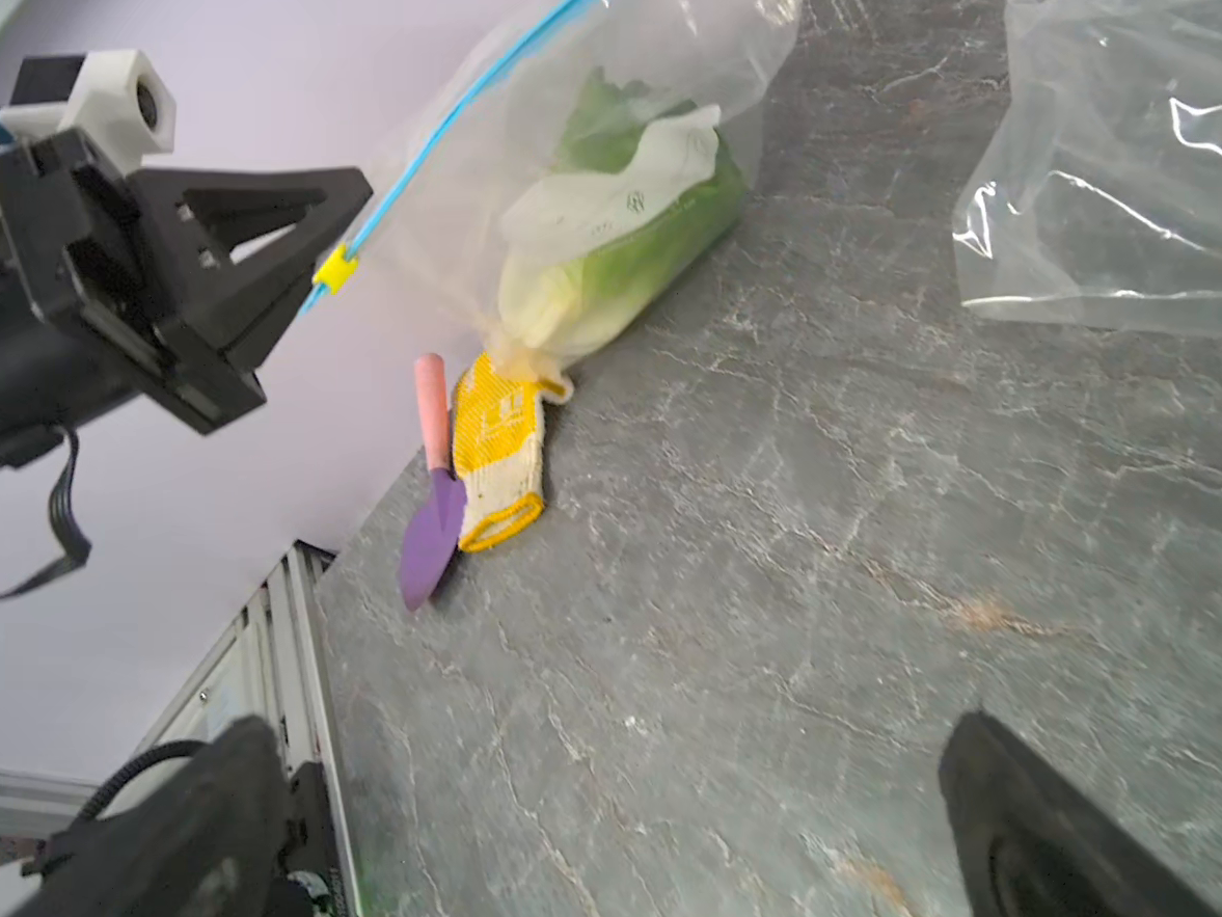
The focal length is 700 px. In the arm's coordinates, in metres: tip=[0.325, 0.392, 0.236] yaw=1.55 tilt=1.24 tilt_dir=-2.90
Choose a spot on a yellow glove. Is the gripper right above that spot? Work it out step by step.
Yellow glove: pixel (495, 440)
Going straight down, the gripper lands at: (1026, 895)
Error right in the image ≈ -0.265 m
Error up in the image ≈ 0.265 m
Image right, in the arm's axes = (cos(yaw), sin(yaw)) = (cos(1.55), sin(1.55)) = (0.021, 1.000)
Image up, in the arm's axes = (-sin(yaw), cos(yaw)) = (-1.000, 0.021)
Move = error right * image right + error up * image up = -0.265 * (0.021, 1.000) + 0.265 * (-1.000, 0.021) = (-0.271, -0.259) m
Goal = tip + move = (0.325, 0.392) + (-0.271, -0.259) = (0.054, 0.133) m
Length of the move = sqrt((-0.271)^2 + (-0.259)^2) = 0.375 m
Lined up (within 0.02 m)? 0.375 >= 0.02, so no
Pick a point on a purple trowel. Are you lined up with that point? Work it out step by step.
Purple trowel: pixel (440, 518)
Going straight down, the gripper lands at: (1026, 895)
Error right in the image ≈ -0.320 m
Error up in the image ≈ 0.224 m
Image right, in the arm's axes = (cos(yaw), sin(yaw)) = (cos(1.55), sin(1.55)) = (0.021, 1.000)
Image up, in the arm's axes = (-sin(yaw), cos(yaw)) = (-1.000, 0.021)
Move = error right * image right + error up * image up = -0.320 * (0.021, 1.000) + 0.224 * (-1.000, 0.021) = (-0.231, -0.315) m
Goal = tip + move = (0.325, 0.392) + (-0.231, -0.315) = (0.094, 0.077) m
Length of the move = sqrt((-0.231)^2 + (-0.315)^2) = 0.391 m
Lined up (within 0.02 m)? 0.391 >= 0.02, so no
